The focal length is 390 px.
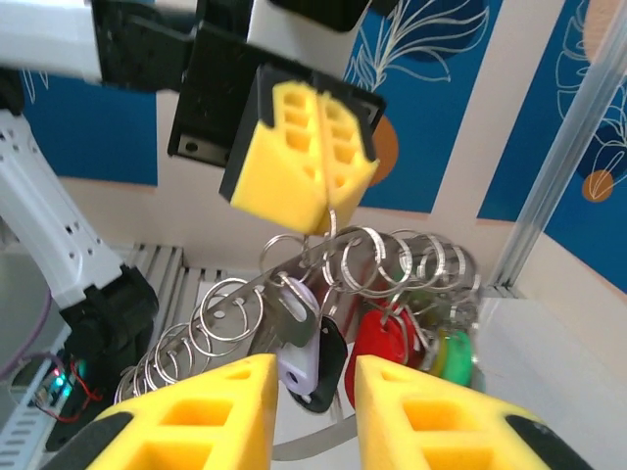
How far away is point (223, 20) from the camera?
0.24 m

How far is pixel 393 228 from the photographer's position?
0.81 m

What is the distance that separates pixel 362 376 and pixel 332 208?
0.06 m

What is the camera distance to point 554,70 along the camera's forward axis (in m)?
0.68

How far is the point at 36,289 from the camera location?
58.6 cm

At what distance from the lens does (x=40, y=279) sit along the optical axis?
60.7cm

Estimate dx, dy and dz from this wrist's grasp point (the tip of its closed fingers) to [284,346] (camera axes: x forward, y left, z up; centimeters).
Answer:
(3.8, 1.1, -0.4)

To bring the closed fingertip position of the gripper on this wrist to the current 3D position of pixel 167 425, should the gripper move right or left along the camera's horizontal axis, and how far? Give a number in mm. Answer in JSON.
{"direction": "left", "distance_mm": 25}

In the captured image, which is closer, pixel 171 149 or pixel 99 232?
pixel 171 149

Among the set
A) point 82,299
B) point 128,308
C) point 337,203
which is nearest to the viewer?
point 337,203

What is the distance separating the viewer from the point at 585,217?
0.72 m

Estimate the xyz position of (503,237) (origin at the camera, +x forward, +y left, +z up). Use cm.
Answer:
(86.2, -43.1, -0.5)

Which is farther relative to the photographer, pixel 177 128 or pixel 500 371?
pixel 500 371

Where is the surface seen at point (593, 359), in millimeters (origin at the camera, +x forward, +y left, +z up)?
(670, -495, -220)

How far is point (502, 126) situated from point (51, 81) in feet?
2.52

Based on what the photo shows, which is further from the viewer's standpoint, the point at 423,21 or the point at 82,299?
the point at 423,21

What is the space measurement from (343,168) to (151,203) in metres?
0.64

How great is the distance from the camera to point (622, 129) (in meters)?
0.67

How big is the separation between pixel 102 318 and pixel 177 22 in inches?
11.46

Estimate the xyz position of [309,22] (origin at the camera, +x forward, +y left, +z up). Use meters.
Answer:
(0.167, 0.001, 0.093)

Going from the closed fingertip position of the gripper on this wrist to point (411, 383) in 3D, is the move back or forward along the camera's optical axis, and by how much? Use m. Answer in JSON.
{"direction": "back", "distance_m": 0.019}

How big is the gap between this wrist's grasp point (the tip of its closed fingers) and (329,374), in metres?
0.04

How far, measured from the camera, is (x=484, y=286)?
881mm

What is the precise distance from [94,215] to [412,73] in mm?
618

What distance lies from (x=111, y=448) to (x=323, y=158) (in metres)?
0.10

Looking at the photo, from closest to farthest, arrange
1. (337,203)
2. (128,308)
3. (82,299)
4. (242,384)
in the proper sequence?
(242,384) < (337,203) < (82,299) < (128,308)

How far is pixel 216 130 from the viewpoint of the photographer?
0.18 meters
